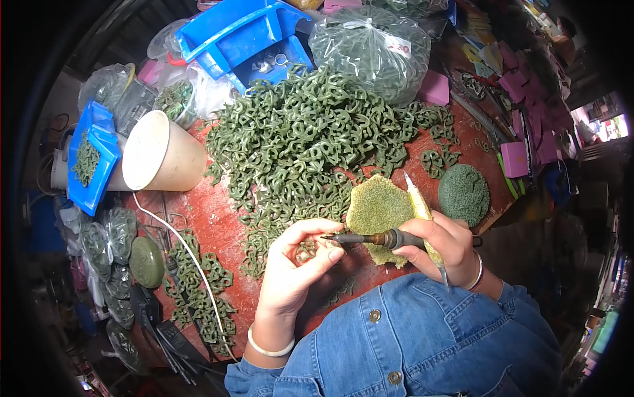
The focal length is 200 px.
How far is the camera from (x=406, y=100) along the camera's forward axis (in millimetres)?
271

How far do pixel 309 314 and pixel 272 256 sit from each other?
5.22 inches

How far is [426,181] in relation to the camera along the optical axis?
0.299 m

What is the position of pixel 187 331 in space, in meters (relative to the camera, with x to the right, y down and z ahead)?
(-0.290, 0.257, 0.291)

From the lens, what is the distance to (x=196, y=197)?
0.994 feet

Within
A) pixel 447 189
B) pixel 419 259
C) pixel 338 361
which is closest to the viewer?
pixel 338 361

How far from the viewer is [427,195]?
297mm

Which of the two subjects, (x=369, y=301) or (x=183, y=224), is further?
(x=183, y=224)

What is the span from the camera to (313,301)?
0.293m

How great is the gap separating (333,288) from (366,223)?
11.6 cm

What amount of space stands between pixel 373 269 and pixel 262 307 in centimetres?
17.0

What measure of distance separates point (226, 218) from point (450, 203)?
0.358 metres

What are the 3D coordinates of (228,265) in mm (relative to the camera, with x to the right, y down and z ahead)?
(-162, 93, 298)

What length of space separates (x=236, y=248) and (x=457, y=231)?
1.018ft

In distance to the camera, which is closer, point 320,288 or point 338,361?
point 338,361

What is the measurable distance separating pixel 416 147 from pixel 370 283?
0.749 ft

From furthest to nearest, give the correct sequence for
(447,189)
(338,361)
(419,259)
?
(447,189) → (419,259) → (338,361)

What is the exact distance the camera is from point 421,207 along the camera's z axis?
0.212 meters

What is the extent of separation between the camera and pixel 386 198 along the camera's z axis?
0.258m

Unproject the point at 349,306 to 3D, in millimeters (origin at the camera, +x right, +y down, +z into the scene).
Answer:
(30, 131, 250)

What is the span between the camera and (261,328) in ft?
0.731

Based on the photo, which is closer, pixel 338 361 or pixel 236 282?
pixel 338 361

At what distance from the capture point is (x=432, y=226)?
0.191 meters
